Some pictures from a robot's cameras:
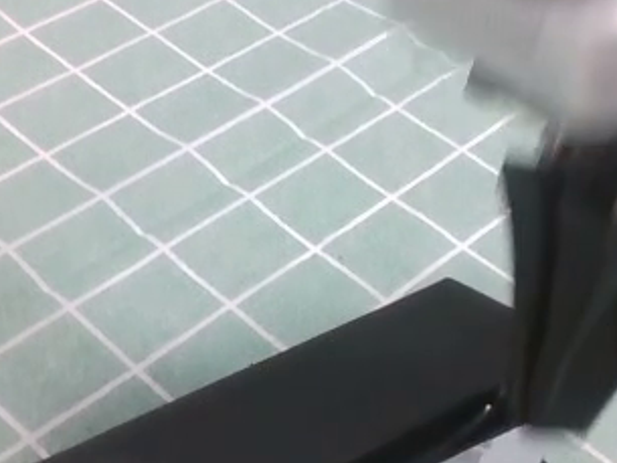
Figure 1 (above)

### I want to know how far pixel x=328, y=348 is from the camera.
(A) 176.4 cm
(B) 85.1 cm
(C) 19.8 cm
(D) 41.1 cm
D

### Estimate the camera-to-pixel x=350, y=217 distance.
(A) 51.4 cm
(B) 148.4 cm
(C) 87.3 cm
A

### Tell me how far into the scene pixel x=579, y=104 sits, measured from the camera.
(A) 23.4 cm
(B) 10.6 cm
A

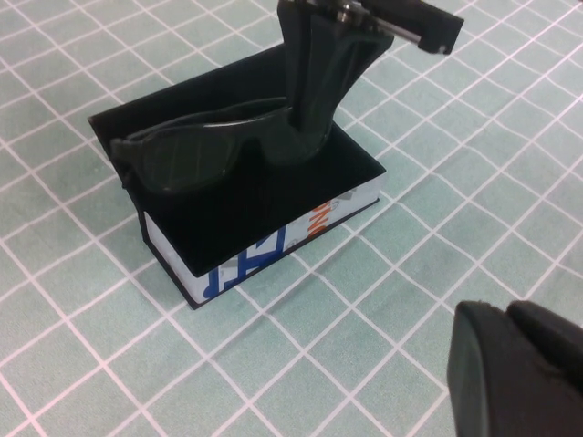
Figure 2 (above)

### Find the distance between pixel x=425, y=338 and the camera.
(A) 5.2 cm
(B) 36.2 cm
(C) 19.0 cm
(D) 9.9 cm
B

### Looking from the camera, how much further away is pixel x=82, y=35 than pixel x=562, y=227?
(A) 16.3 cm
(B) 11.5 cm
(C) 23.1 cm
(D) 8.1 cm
D

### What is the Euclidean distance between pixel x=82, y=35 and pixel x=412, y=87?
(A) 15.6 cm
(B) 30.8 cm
B

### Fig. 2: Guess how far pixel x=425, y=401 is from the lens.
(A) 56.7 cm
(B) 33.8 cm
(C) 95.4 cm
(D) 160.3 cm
B

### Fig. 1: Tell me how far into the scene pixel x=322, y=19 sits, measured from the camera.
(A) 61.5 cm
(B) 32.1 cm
A

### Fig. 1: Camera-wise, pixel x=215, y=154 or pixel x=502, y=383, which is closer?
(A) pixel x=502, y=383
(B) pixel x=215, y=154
A

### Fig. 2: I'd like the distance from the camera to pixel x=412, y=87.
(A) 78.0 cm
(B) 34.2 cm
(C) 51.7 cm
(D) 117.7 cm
C

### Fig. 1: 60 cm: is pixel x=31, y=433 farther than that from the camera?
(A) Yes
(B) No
B

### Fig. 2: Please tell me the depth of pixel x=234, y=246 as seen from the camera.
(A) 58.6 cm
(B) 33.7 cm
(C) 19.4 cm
B

